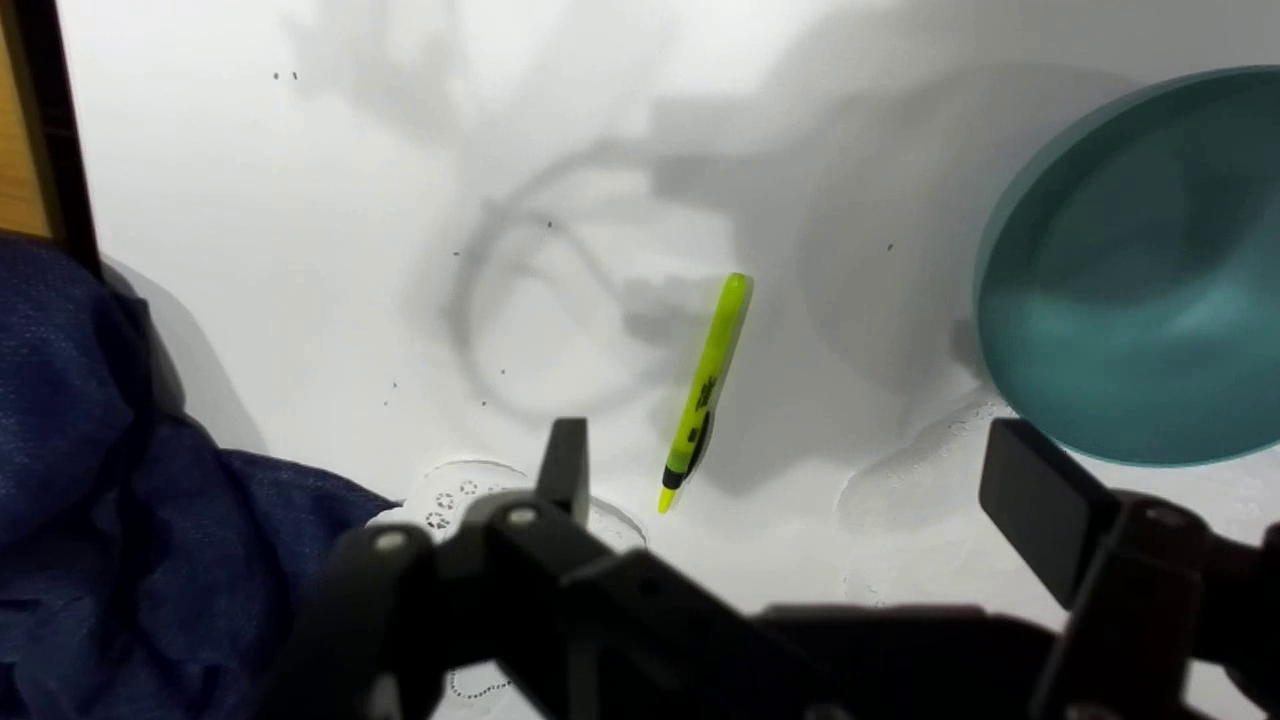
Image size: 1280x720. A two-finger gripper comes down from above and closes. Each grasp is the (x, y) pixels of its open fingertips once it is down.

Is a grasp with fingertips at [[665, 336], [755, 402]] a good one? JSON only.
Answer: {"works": true}

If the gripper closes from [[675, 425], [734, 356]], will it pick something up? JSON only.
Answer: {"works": false, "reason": "too_narrow"}

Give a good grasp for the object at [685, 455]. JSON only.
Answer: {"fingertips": [[668, 389], [735, 409]]}

